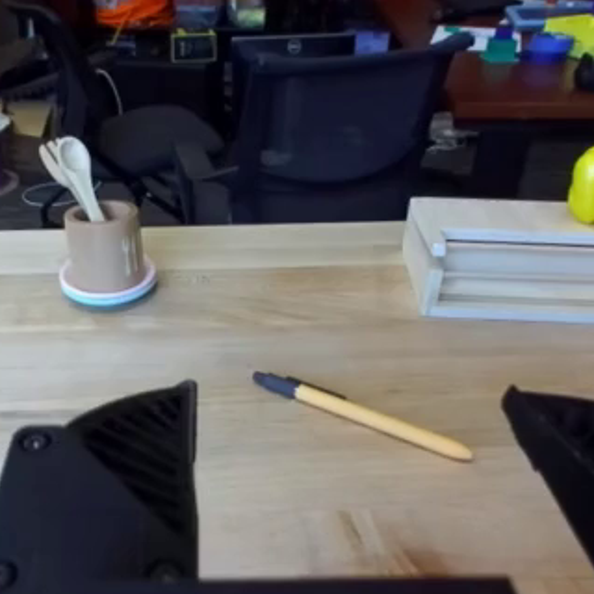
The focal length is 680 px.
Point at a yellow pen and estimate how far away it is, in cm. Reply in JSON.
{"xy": [286, 387], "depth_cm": 43.5}
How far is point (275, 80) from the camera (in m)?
1.328
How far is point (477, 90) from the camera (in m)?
1.518
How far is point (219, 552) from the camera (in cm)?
34.7
